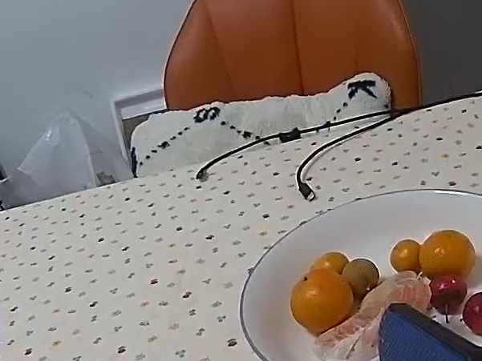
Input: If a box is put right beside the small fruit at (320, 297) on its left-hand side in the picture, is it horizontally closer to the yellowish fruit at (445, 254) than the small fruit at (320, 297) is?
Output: No
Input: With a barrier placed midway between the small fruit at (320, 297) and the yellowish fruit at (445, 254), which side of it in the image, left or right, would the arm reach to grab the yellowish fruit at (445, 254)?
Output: Right
